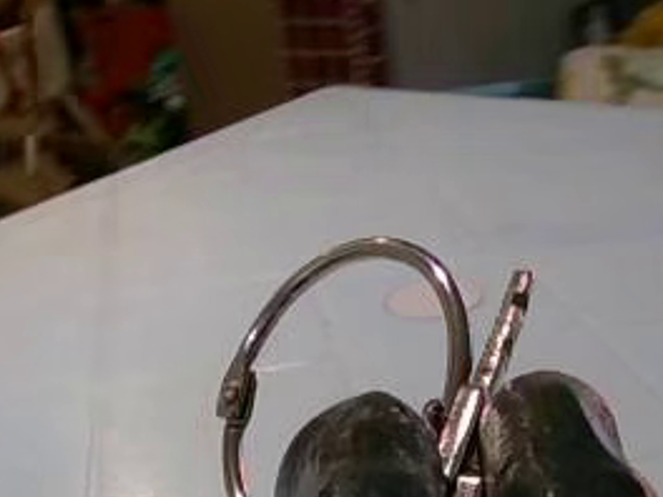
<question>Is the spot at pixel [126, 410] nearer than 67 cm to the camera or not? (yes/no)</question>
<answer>Yes</answer>
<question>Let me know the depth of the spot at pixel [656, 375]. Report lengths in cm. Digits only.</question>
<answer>41.9</answer>
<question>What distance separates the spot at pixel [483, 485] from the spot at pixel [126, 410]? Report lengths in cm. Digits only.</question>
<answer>37.9</answer>
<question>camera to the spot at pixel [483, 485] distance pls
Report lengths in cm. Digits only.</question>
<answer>9.3</answer>
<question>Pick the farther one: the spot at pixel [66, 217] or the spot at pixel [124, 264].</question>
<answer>spot at pixel [66, 217]</answer>
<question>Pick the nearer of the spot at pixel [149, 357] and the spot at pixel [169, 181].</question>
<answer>spot at pixel [149, 357]</answer>
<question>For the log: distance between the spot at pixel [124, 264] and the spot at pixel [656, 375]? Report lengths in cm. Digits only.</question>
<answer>35.1</answer>
